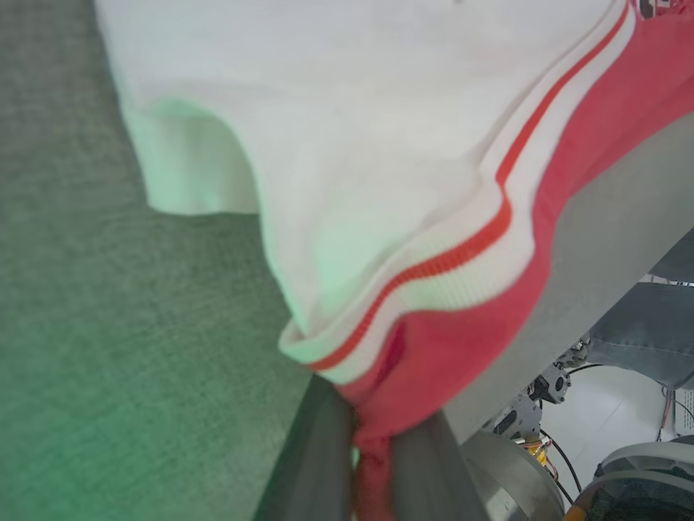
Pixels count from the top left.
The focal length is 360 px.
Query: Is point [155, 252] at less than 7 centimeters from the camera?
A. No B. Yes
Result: A.
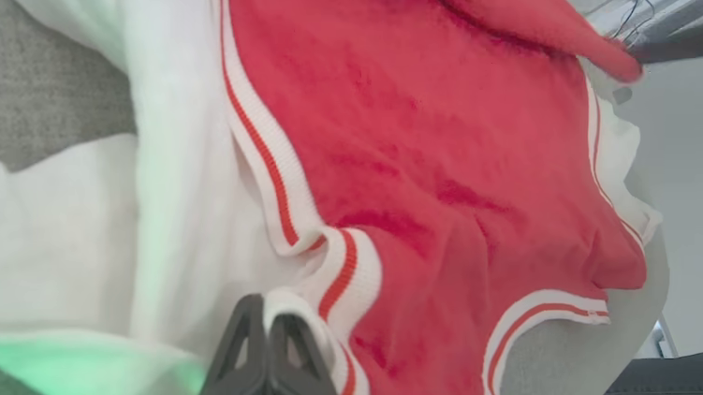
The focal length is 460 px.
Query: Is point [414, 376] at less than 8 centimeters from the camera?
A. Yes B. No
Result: B.
